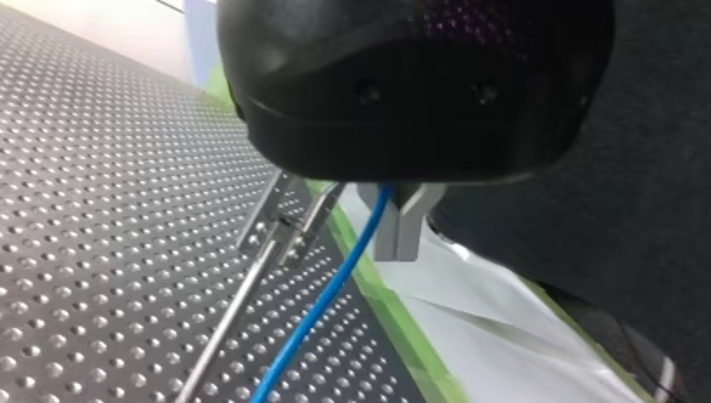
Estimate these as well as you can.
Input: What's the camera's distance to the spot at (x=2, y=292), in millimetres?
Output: 282 mm
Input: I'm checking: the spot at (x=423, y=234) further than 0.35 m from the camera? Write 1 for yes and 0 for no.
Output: 1
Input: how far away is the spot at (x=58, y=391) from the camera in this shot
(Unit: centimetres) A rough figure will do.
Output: 25 cm
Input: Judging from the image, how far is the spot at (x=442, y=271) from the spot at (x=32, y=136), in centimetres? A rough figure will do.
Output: 49 cm
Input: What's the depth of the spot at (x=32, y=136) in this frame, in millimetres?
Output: 438 mm
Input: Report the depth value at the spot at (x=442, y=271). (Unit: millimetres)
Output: 706 mm
